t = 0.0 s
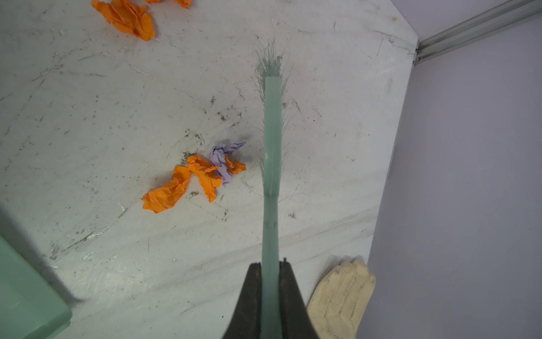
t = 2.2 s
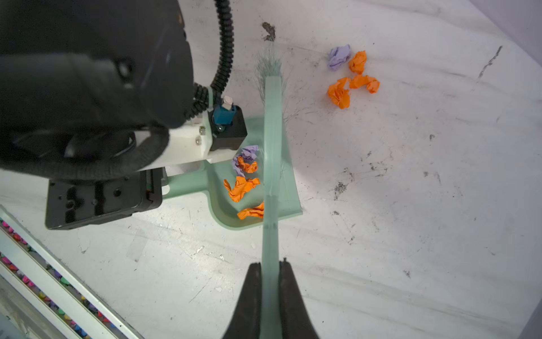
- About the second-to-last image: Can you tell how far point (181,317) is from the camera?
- The camera is separated from point (181,317) by 210 millimetres.
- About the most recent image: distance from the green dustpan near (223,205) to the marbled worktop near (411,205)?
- The real-world distance between the green dustpan near (223,205) and the marbled worktop near (411,205) is approximately 286 millimetres.
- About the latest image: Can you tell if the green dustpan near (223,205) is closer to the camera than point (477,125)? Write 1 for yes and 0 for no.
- 1
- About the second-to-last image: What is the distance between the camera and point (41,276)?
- Point (41,276) is at a depth of 160 millimetres.
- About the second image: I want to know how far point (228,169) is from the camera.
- Looking through the camera, point (228,169) is about 278 millimetres away.
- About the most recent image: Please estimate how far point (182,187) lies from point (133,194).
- Measured point to point, point (182,187) and point (133,194) are 107 millimetres apart.
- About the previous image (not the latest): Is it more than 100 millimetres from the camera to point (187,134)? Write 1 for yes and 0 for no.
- 1
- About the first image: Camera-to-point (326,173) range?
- Looking through the camera, point (326,173) is about 300 millimetres away.
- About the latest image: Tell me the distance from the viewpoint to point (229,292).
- The camera sees point (229,292) at a depth of 271 millimetres.
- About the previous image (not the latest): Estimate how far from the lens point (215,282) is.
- The distance between the lens and point (215,282) is 226 millimetres.
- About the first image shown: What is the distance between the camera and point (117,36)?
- From the lens, point (117,36) is about 177 millimetres away.
